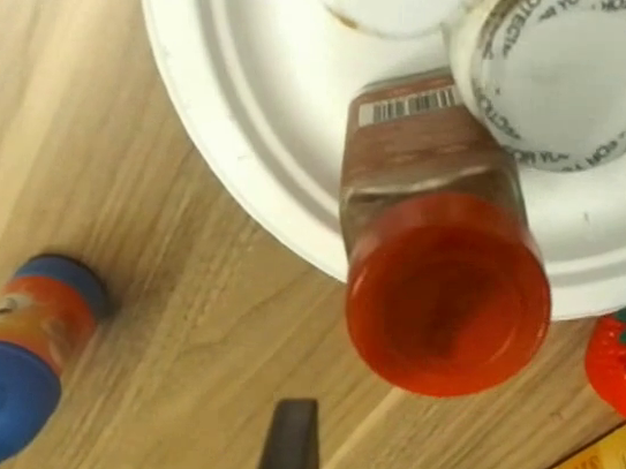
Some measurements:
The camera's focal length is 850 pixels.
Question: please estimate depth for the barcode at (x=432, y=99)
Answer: 227 mm

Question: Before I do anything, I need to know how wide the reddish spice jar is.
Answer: 38 mm

